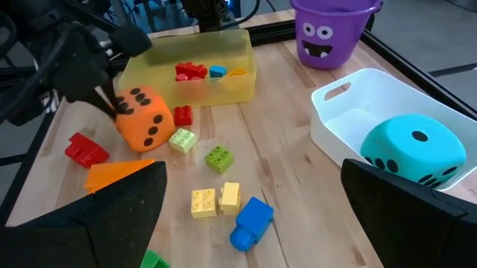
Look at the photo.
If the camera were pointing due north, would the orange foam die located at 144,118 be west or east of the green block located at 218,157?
West
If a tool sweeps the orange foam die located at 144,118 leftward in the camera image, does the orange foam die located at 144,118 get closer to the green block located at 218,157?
No
